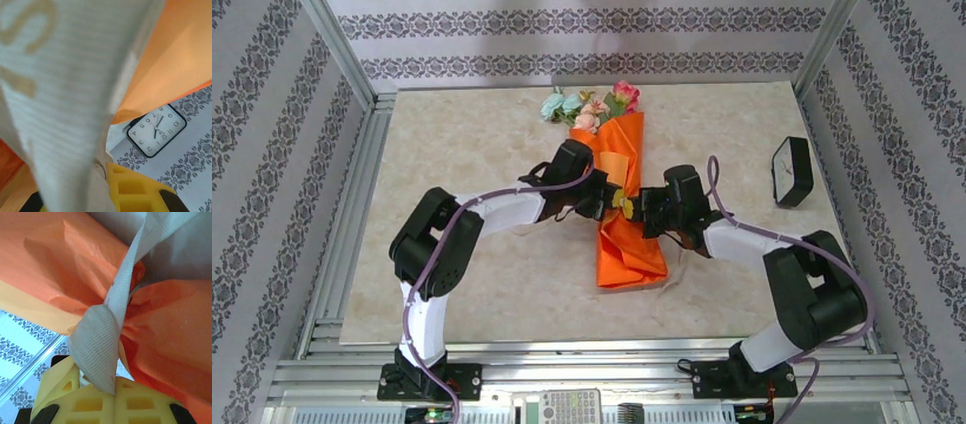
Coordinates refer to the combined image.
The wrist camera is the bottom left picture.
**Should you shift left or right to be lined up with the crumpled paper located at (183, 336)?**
Right for the crumpled paper located at (183, 336).

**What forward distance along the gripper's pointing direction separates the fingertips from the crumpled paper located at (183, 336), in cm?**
Close to 0.9 centimetres.

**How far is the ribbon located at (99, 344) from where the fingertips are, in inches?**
It measures 1.3 inches.

